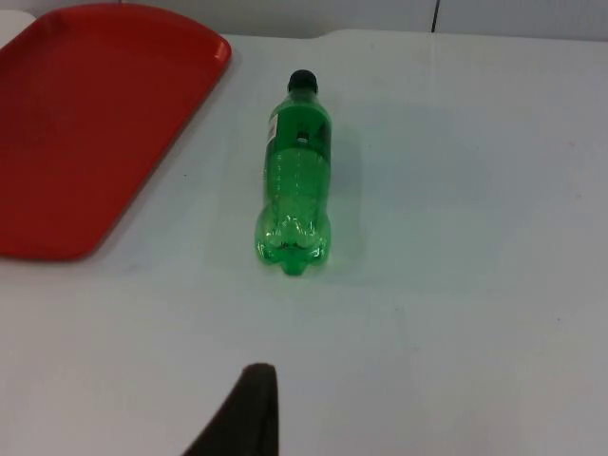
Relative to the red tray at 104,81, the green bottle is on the right in the image.
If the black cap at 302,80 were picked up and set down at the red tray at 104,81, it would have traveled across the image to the left.
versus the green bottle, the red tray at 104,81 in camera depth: farther
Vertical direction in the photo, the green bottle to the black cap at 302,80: up.
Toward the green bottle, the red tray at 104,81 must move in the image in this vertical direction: down.
